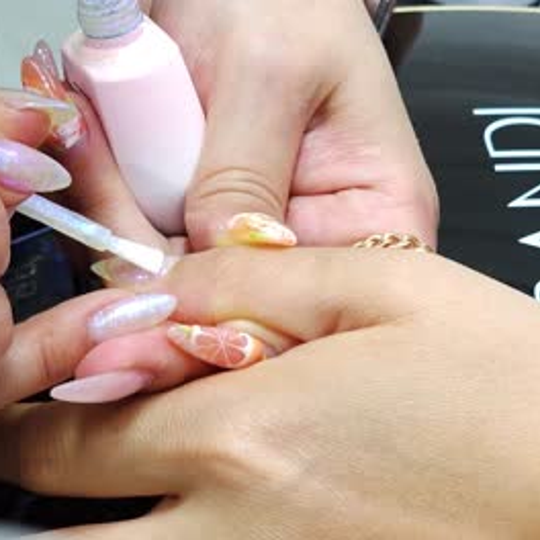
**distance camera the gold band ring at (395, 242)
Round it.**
Approx. 36 cm.

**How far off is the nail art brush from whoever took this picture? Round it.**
Approx. 34 cm.

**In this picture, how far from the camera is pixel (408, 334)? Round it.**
Approx. 31 cm.

